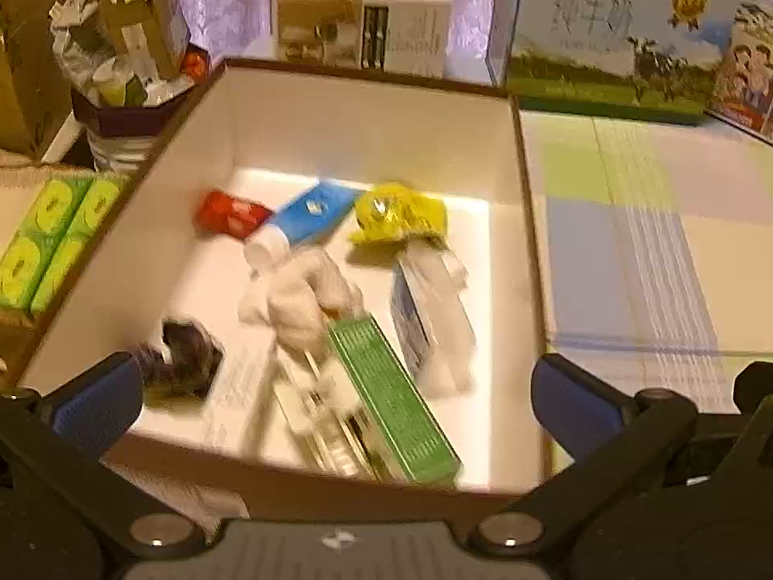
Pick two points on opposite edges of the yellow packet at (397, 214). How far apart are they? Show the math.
Real span ≈ 8.0 cm
Edge pixels: (354, 216), (448, 212)
Span in the image = √((448 - 354)² + (216 - 212)²) = 94 px
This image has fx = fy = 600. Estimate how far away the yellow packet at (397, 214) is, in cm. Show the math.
Depth = focal length · real span / span in the image = 600 · 8.0 / 94 = 51.1 cm
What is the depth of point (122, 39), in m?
1.06
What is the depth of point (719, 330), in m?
0.41
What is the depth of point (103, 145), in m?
1.14
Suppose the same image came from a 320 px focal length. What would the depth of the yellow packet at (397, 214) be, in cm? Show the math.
Depth = focal length · real span / span in the image = 320 · 8.0 / 94 = 27.2 cm
